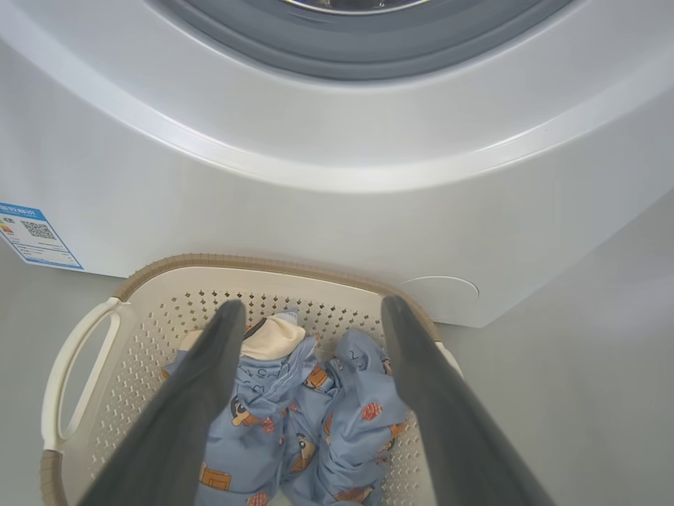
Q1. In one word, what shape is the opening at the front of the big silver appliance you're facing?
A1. Round

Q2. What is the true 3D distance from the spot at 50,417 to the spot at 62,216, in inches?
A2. 6.9 inches

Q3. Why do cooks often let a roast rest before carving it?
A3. Resting helps the meat hold on to its juices when it's cut.

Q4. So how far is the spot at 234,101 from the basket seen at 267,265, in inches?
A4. 5.9 inches

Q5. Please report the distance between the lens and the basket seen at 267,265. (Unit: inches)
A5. 12.5 inches

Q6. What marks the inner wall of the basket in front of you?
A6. Many small holes

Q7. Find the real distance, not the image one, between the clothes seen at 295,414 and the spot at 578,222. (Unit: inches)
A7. 11.8 inches

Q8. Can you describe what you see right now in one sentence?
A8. My two dark gripper fingers are over a cream basket holding blue patterned clothes, in front of a silver front-loading washing machine or dryer.

